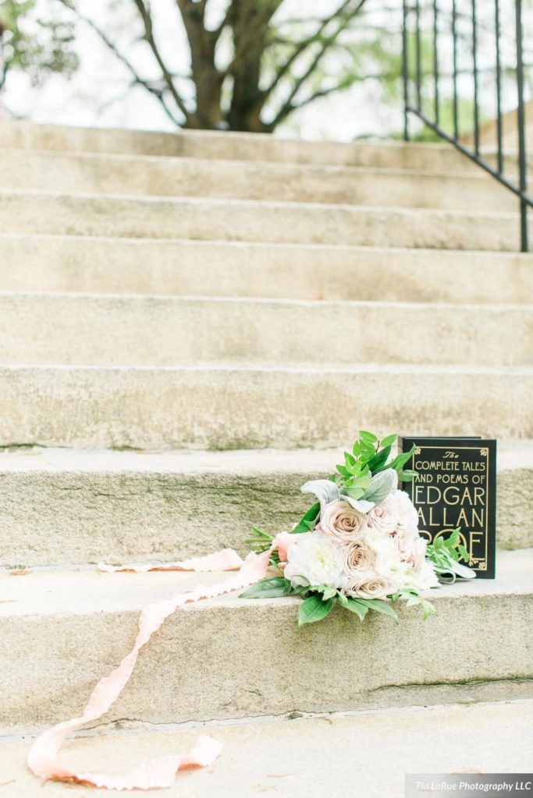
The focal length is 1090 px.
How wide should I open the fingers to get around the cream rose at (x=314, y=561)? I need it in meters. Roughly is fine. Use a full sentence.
In reality, the cream rose at (x=314, y=561) is 0.1 m wide.
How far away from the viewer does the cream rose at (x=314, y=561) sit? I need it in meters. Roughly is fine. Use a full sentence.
The cream rose at (x=314, y=561) sits 1.7 m from the camera.
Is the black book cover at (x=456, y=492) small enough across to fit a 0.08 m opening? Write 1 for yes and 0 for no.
0
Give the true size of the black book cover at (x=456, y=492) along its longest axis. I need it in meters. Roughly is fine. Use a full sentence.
Based on the photo, the length of the black book cover at (x=456, y=492) is estimated at 0.3 m.
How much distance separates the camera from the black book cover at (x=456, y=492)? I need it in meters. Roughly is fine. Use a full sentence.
Seen from the camera, the black book cover at (x=456, y=492) lies at a depth of 1.9 m.
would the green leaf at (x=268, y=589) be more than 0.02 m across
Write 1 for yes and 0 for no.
1
